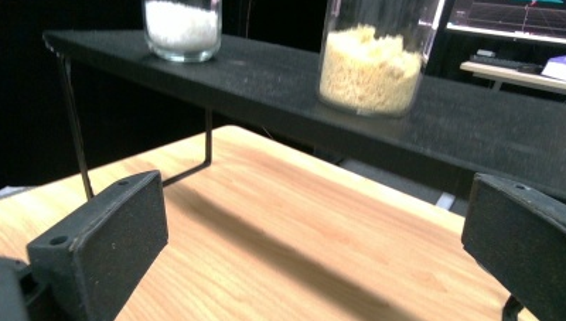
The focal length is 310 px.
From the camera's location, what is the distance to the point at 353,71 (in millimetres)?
156

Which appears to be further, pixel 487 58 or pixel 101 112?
pixel 487 58

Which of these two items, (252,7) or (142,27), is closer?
(142,27)

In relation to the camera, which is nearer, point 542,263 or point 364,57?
point 542,263

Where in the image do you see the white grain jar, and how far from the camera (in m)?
(183,21), 0.223 m

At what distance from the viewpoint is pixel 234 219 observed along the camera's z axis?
0.41m

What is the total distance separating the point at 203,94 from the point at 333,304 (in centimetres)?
24.1

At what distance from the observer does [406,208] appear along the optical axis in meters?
0.47

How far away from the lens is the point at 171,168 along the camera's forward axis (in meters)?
0.51

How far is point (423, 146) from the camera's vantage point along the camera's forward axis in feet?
0.43

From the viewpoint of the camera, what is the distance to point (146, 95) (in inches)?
48.06

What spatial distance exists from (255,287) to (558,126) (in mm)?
281

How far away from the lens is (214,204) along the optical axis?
43.5cm

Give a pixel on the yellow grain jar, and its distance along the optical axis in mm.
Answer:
(371, 50), 149 mm

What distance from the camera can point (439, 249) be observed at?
0.40 metres

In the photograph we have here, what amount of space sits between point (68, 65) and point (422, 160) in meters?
0.33

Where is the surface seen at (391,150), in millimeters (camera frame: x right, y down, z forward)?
(48, -4, 135)

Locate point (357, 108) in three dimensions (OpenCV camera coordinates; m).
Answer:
(0.039, -0.028, 0.162)

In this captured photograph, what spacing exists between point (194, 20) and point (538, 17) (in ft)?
5.57
